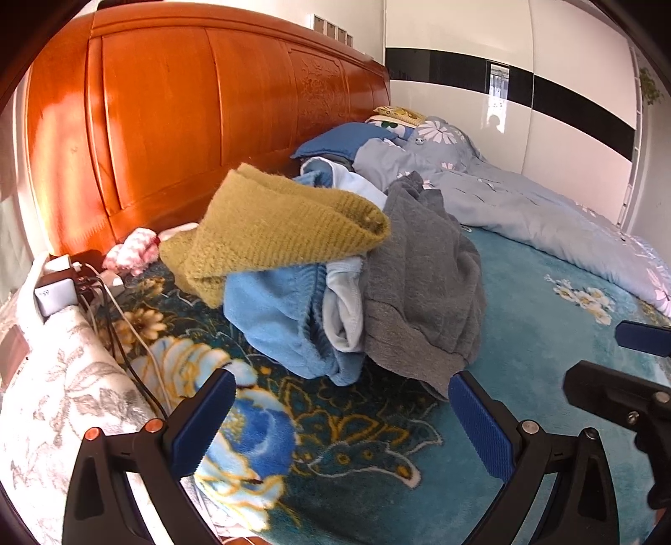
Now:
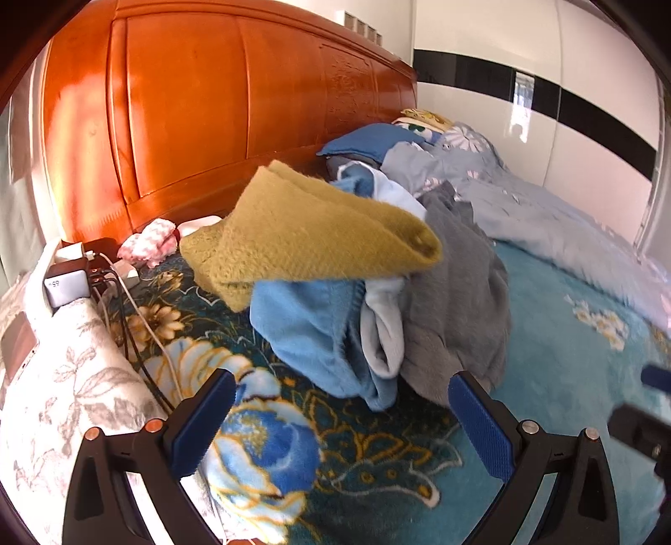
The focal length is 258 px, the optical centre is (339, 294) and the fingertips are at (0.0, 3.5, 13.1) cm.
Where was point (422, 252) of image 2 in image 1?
[371, 229]
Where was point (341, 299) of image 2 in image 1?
[306, 285]
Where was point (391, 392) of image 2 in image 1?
[355, 368]
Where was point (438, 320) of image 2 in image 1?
[395, 294]
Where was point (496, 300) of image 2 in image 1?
[465, 278]
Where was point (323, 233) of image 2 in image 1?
[281, 223]
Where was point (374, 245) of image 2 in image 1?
[326, 228]
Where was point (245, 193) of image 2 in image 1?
[216, 195]
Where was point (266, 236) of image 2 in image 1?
[232, 231]
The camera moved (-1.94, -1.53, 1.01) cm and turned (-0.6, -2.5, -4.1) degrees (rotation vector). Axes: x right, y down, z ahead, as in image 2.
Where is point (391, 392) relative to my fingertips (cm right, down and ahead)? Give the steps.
Match in image 1: (355, 368)
Lens distortion: too large to triangulate
Estimated depth ≈ 15.0 cm
Right of the camera ≈ 3.3 cm
Down from the camera ≈ 6.1 cm
Offset = (right, down, depth) - fingertips = (3.3, 6.1, 15.0) - (0.0, 3.5, 13.1) = (3.3, 2.6, 1.9) cm
Between the fingers? no
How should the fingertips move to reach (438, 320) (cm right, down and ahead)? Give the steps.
Match in image 1: (395, 294)
Lens distortion: too large to triangulate
Estimated depth ≈ 15.8 cm
Right of the camera ≈ 6.5 cm
Down from the camera ≈ 1.7 cm
Offset = (right, down, depth) - fingertips = (6.5, 1.7, 15.8) - (0.0, 3.5, 13.1) = (6.5, -1.8, 2.7) cm
Between the fingers? no
